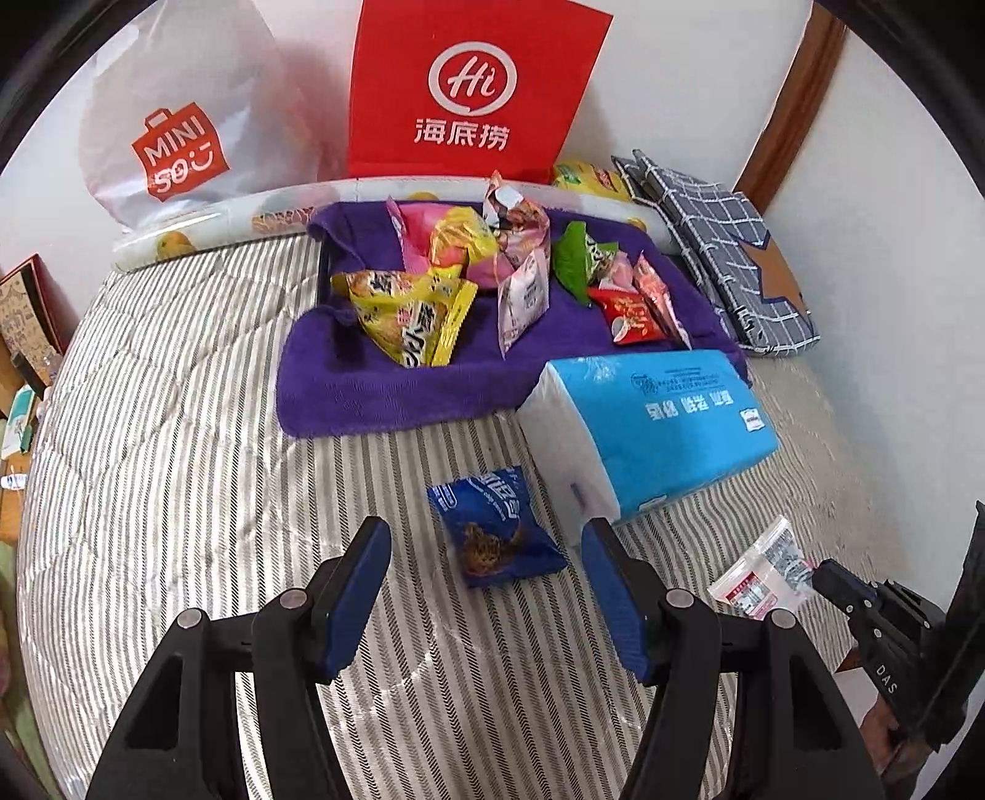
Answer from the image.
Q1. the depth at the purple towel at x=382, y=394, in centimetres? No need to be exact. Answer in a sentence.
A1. From where the picture was taken, the purple towel at x=382, y=394 is about 19 centimetres away.

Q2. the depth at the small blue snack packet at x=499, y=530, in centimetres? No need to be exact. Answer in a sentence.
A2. The camera is separated from the small blue snack packet at x=499, y=530 by 18 centimetres.

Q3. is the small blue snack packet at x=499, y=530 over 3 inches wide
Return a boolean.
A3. false

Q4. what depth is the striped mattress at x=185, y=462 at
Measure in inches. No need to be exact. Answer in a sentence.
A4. Looking through the camera, the striped mattress at x=185, y=462 is about 7 inches away.

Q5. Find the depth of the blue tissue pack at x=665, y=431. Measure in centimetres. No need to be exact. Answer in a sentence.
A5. Looking through the camera, the blue tissue pack at x=665, y=431 is about 18 centimetres away.

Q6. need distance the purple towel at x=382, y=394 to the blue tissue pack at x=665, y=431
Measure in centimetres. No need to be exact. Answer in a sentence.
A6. As the crow flies, the purple towel at x=382, y=394 to the blue tissue pack at x=665, y=431 is 14 centimetres.

